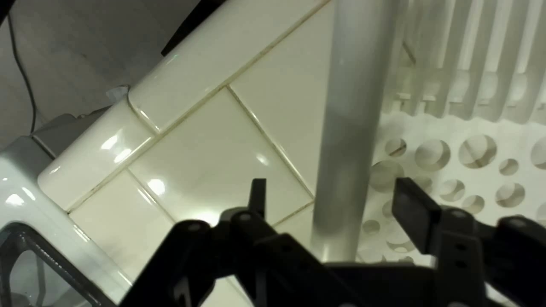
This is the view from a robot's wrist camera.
Please tell me the depth of the surface at (251, 67) as seen from the camera. Don't use digits.
Answer:
Twenty-two centimetres.
Let me know the depth of the surface at (123, 154). Don't use digits.
Answer:
Twenty-five centimetres.
Give the depth of the surface at (161, 22) relative to the camera. Don't use digits.
Answer:
One hundred sixteen centimetres.
I'm trying to figure out if the surface at (126, 62) or the surface at (291, 257) is closer to the camera. Which?
Answer:
The surface at (291, 257).
What's the as-the-crow-flies distance from the surface at (243, 111) to the surface at (161, 22)? Don't use digits.
Answer:
One hundred eleven centimetres.
Does the surface at (47, 68) lie farther from the camera than the surface at (243, 111)?
Answer:
Yes.
Say how far the surface at (123, 154) is from the surface at (47, 68). Don't use digits.
Answer:
One hundred thirty-five centimetres.
